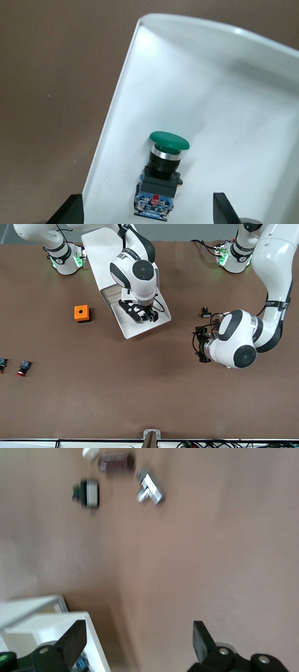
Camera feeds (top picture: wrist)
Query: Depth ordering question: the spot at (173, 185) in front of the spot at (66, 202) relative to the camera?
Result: no
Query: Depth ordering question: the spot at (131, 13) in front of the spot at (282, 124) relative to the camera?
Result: no
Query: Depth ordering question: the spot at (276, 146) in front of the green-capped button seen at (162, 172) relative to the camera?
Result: no
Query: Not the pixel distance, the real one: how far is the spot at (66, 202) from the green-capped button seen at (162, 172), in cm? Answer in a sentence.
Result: distance from the spot at (66, 202) to the green-capped button seen at (162, 172) is roughly 9.1 cm
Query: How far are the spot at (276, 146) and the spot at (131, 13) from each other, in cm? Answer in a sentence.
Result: The vector from the spot at (276, 146) to the spot at (131, 13) has a length of 24.2 cm.
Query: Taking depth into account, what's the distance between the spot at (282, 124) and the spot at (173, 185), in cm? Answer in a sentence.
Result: From the spot at (282, 124) to the spot at (173, 185) it is 14.2 cm.
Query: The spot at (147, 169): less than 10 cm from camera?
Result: no
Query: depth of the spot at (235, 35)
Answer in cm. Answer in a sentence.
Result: In this image, the depth of the spot at (235, 35) is roughly 23.2 cm.
